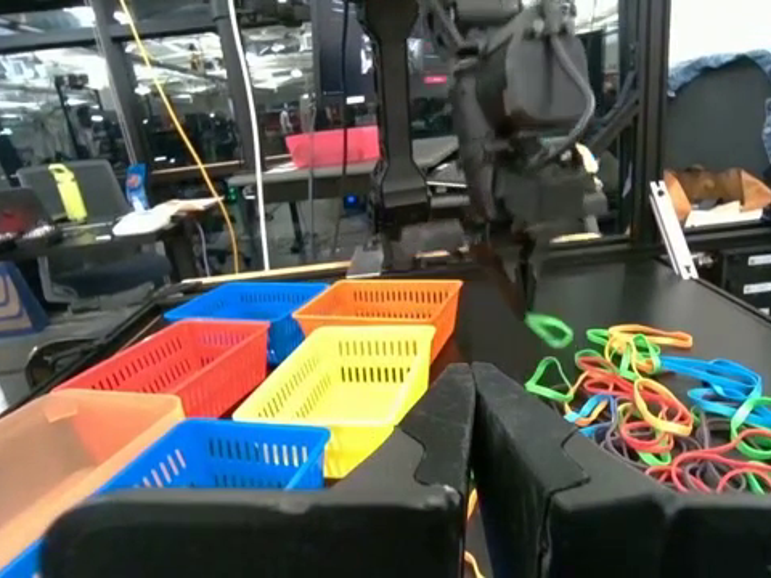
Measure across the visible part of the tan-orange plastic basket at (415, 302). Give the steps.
Physical span: about 15.5 cm
Edges: (319, 295), (455, 321)
Apparent span = sqrt((455 - 319)^2 + (321 - 295)^2) = 138 px
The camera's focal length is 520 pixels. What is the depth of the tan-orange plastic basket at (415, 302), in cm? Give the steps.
Depth = focal length * physical span / apparent span = 520 * 15.5 / 138 = 58.4 cm
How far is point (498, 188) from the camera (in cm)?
39.6
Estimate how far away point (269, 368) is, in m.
0.541
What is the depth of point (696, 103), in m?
1.347
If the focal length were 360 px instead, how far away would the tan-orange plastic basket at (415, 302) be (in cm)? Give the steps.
Depth = focal length * physical span / apparent span = 360 * 15.5 / 138 = 40.4 cm
